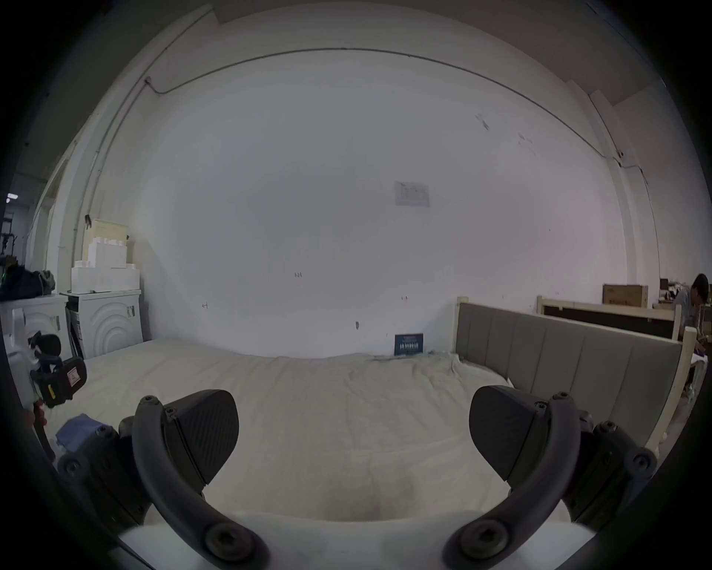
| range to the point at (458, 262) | 123 cm |
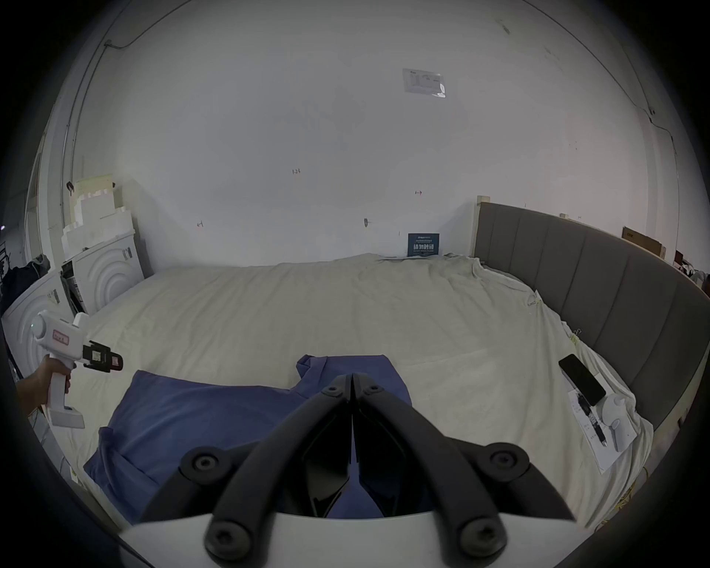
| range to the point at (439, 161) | 92 cm |
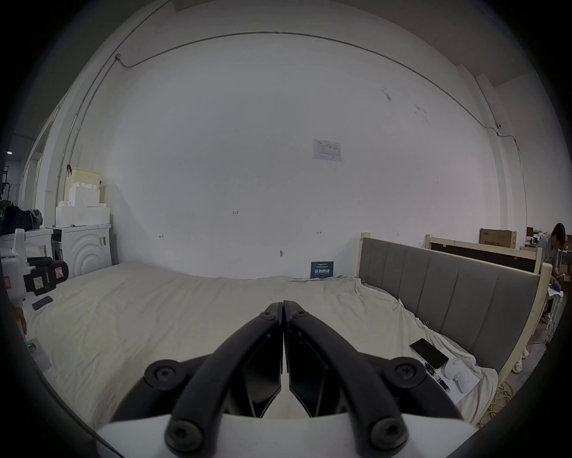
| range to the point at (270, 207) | 121 cm |
